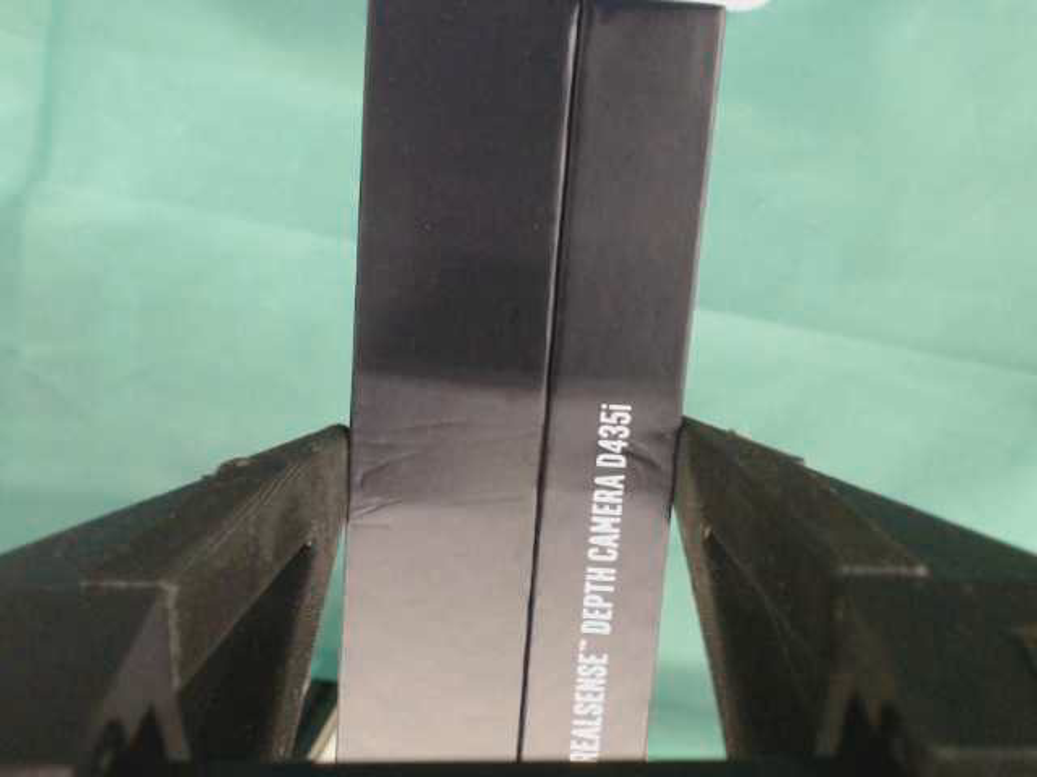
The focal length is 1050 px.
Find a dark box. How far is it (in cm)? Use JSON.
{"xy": [650, 55], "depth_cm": 13.6}
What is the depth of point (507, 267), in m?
0.144
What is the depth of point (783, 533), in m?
0.107
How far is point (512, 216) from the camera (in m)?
0.142
